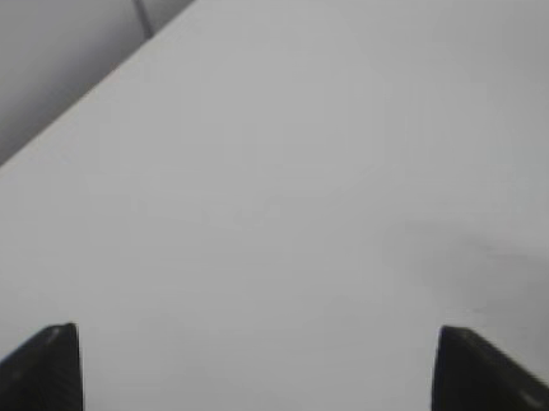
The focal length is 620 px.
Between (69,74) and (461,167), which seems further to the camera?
(69,74)

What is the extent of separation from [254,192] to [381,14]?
14.6cm

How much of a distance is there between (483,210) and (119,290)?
0.585ft

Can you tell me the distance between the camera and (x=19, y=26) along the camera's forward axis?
1.215 feet

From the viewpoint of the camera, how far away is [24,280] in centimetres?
31.6

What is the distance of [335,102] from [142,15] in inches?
7.14

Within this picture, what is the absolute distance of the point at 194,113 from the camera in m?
0.364

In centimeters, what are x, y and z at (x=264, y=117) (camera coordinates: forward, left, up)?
(35.4, 0.6, 5.0)

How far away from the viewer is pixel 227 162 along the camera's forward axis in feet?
1.116

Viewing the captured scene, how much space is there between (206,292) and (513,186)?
154 millimetres

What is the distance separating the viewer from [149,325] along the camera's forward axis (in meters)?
0.292

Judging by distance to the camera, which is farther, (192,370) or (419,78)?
(419,78)

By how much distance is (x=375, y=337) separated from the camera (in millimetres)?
274

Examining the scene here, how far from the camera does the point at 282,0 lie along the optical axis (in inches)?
16.06

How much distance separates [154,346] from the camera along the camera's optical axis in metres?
0.286

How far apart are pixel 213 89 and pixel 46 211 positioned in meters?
0.119

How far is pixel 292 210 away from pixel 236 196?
0.032 metres

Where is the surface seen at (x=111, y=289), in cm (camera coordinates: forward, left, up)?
(30.5, 8.0, -4.1)

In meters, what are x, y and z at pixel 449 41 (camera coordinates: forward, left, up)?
(0.365, -0.099, 0.094)

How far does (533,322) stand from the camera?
0.269m
